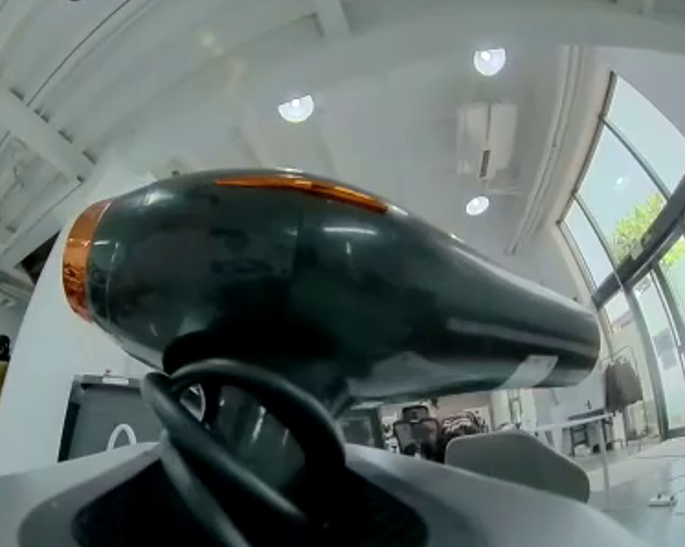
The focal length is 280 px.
What distance is there between the hair dryer @ x=338, y=285 and the point at x=48, y=199 in millimeters? If something is missing from the image, reply "skip". Answer: My estimate is 2703 millimeters.
Report the depth value at the point at x=24, y=283. I need it in millimeters. Answer: Estimated at 1976 millimeters.
Estimate the camera's range to the point at x=298, y=74. I need it in millimeters. Answer: That's 1226 millimeters.
